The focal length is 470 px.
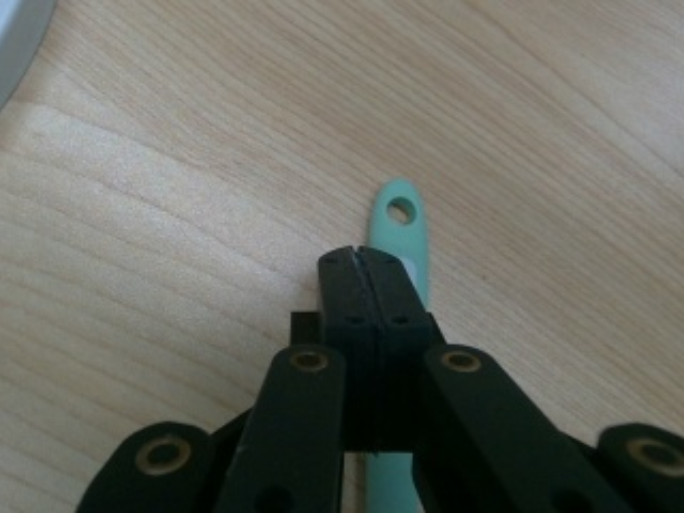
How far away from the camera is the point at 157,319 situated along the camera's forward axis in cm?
10.7

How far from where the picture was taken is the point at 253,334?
111 mm

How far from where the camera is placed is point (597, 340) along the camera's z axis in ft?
0.417

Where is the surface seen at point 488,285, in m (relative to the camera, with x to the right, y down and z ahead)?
(0.038, 0.008, 0.124)

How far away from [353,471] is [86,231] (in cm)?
8.1

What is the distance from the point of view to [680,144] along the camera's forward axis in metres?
0.144

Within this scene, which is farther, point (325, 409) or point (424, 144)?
point (424, 144)

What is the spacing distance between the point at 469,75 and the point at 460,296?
2.50 inches

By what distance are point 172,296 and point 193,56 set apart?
6.3 centimetres

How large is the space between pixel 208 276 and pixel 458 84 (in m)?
0.088

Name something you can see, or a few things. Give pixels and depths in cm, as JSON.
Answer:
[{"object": "mint-green handle", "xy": [402, 219], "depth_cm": 12.4}]

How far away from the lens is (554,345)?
4.91 inches

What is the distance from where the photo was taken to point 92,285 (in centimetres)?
10.6

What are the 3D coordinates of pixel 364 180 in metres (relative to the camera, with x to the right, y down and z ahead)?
(0.006, -0.020, 0.123)

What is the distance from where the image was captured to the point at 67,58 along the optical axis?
114 millimetres

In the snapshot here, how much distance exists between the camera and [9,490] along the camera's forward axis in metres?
0.095

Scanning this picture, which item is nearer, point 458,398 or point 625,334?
point 458,398
